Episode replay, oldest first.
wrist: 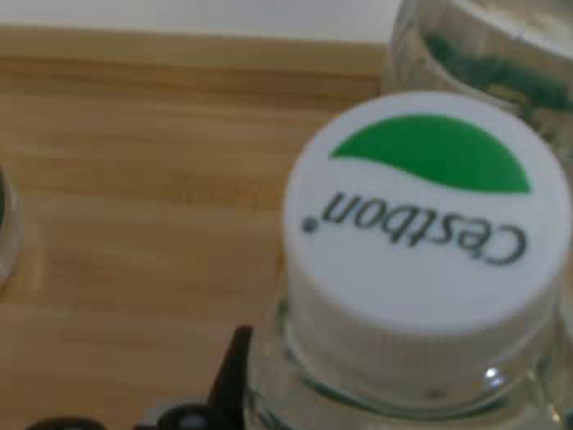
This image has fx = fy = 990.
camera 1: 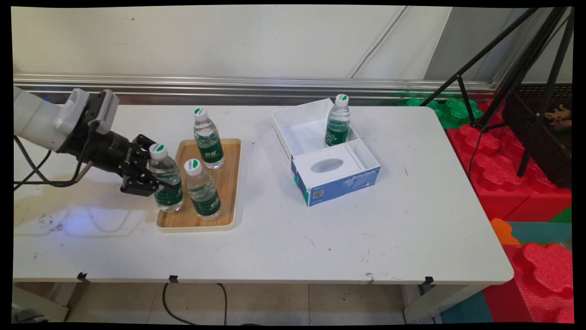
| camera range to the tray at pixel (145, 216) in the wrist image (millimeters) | 327 |
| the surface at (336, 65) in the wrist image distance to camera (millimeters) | 344 |
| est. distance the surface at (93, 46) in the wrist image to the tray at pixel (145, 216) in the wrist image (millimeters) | 67 |
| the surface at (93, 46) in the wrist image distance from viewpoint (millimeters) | 348 |
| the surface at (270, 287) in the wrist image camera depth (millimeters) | 318 |
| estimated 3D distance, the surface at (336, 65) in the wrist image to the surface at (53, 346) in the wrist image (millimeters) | 134 |
